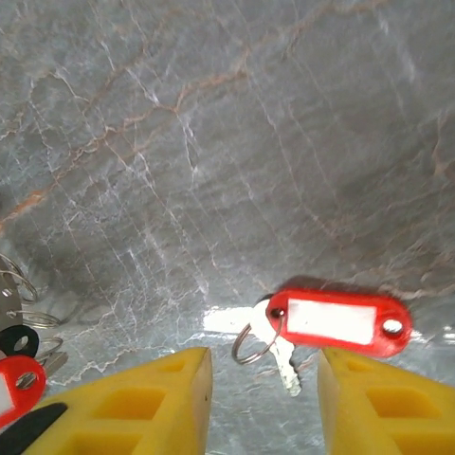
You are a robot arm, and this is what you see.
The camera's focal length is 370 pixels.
Forward gap along the gripper's axis between gripper tips and the red plastic tag? Roughly is fine.
Answer: 3 centimetres
Relative to my gripper, is the red plastic tag on the left or the right?
Answer: right
